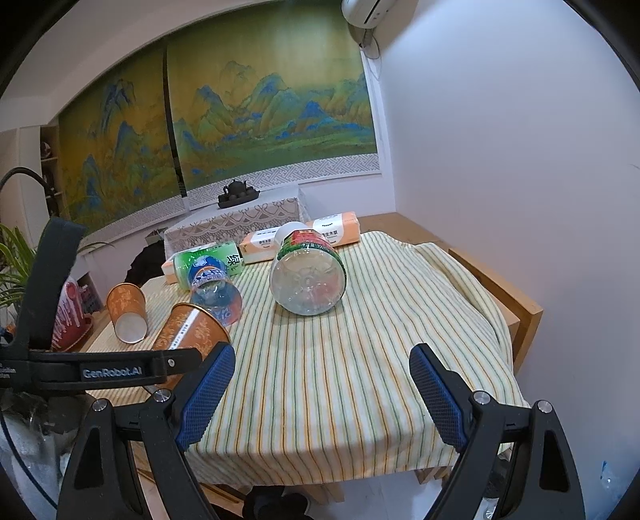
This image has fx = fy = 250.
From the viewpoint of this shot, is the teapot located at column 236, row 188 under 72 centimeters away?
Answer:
nope
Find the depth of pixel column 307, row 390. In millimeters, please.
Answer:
around 193 millimeters
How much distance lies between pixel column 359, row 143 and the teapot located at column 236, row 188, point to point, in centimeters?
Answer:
around 95.2 centimeters
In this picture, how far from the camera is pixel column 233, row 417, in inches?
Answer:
around 6.8 inches
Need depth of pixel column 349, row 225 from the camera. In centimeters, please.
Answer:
around 43.8 centimeters
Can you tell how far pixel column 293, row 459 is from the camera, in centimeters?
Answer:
around 14.4 centimeters
